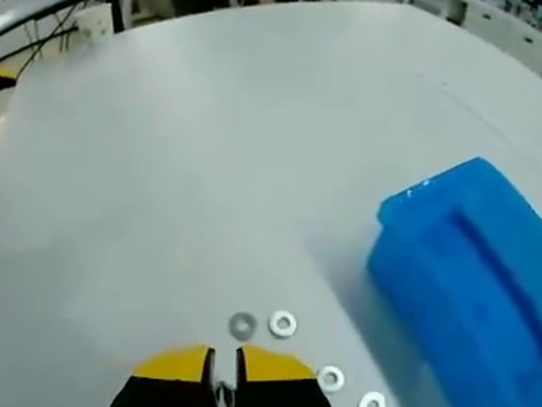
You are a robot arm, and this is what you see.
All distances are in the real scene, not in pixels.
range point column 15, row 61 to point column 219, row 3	2.835 metres
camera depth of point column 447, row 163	0.272 metres
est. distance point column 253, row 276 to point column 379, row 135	0.194 metres
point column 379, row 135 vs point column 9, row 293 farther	point column 379, row 135
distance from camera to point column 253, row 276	0.187 metres
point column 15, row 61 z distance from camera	2.598 metres
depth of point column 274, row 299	0.177 metres
